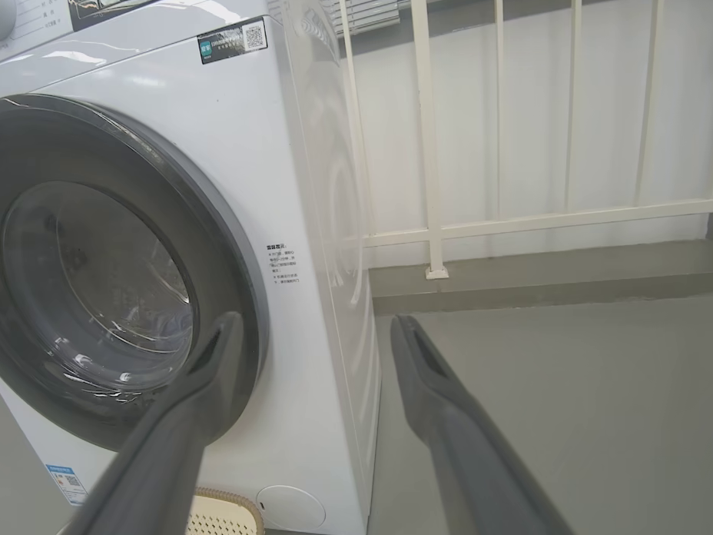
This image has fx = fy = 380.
1. Which of the point at column 26, row 333 and the white railing near column 429, row 141 is at the front, depth-wise?
the point at column 26, row 333
2. is the point at column 94, row 227 further away than 0.23m from cam
yes
3. What depth does the camera see the point at column 114, row 94 at? (Unit: m)
approx. 0.358m
4. How far away from the viewer does the point at column 646, row 388 sit? (Unit: m)
approx. 0.828m
5. Which has the larger distance to the camera, the point at column 552, row 467 or the point at column 476, row 324?
the point at column 476, row 324
6. What distance separates the point at column 431, row 192 from the camera? (Unit: m)
approx. 1.297m
7. distance the point at column 114, row 94 and the white railing near column 429, row 141
(Unit: m)
approx. 1.042m
